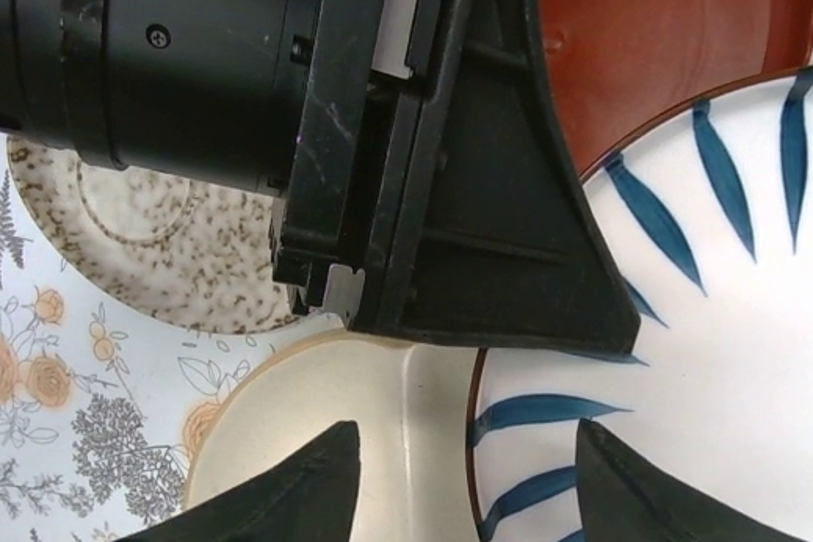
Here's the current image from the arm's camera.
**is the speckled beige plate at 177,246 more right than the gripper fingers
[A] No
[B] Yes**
[A]

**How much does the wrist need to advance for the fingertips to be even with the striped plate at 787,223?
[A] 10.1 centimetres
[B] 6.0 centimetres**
[B]

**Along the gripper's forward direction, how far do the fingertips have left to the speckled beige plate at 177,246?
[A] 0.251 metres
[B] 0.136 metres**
[B]

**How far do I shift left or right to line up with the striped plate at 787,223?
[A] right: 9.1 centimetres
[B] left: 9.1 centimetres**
[A]

